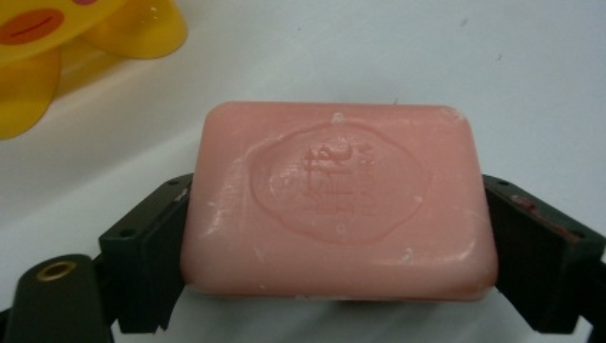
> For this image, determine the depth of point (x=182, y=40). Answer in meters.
About 0.128 meters.
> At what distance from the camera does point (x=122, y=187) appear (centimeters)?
About 10.6 centimeters.
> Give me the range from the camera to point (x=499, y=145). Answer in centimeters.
About 11.3 centimeters.
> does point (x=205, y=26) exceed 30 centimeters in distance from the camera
Nope.
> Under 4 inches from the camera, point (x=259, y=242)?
Yep.
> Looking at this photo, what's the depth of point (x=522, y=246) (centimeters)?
About 6.8 centimeters.
